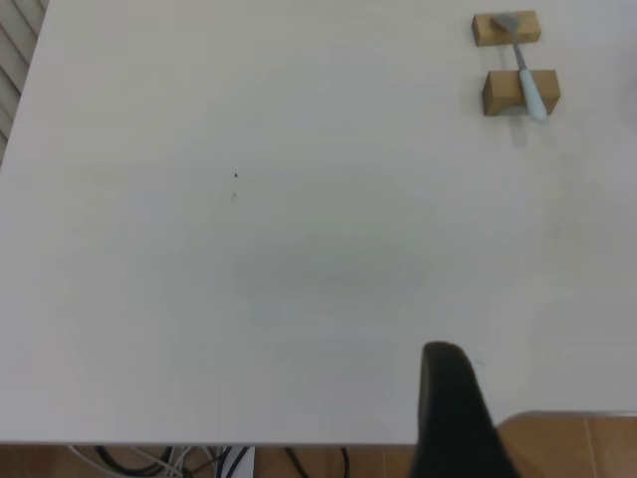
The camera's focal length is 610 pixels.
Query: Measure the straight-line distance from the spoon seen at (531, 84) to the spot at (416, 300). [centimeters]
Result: ~22.1 cm
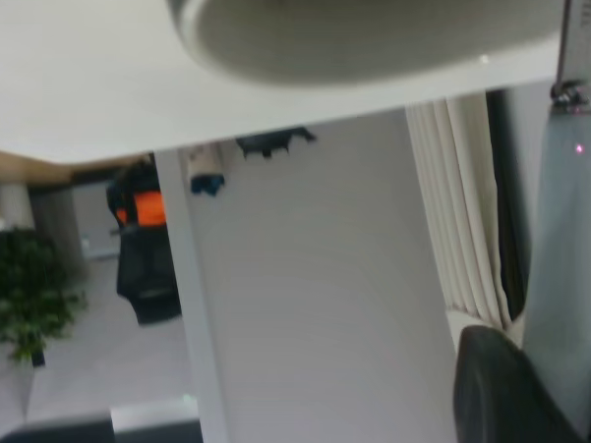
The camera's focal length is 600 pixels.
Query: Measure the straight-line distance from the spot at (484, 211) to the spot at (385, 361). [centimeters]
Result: ~56.6 cm
